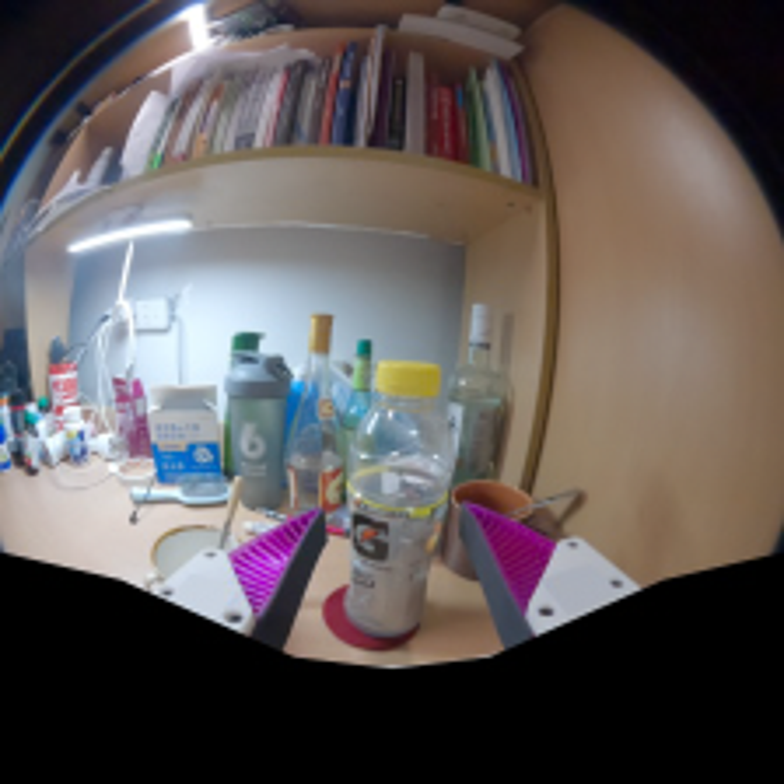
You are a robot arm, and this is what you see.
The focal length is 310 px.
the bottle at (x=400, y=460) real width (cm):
5.8
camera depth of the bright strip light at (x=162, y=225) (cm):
30.6
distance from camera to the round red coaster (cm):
22.7
